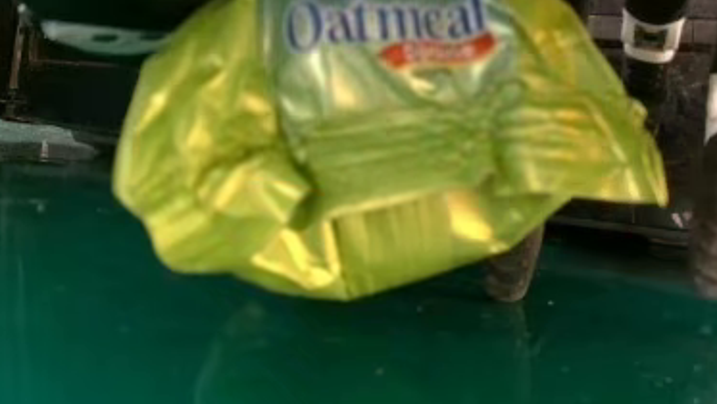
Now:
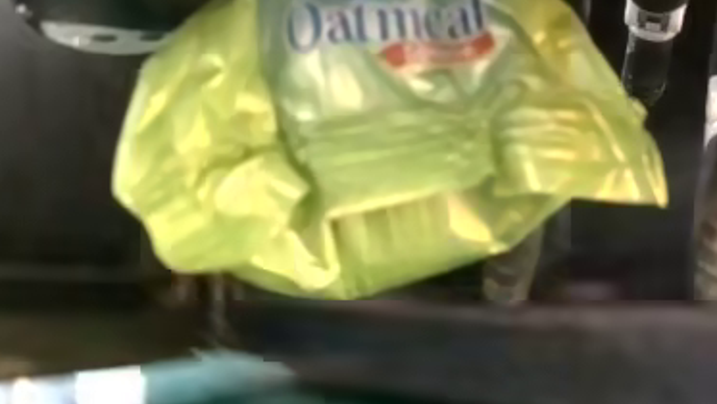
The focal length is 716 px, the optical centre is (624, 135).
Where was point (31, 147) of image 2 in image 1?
out of view
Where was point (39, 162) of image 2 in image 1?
out of view
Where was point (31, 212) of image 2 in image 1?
out of view
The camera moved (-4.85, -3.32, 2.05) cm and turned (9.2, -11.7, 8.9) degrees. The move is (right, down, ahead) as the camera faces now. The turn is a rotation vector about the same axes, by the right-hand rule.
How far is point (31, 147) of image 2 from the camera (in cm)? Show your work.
In image 1: out of view, so can't triangulate
Estimated depth: about 30.0 cm
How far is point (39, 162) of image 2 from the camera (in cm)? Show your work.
In image 1: out of view, so can't triangulate
Estimated depth: about 30.4 cm
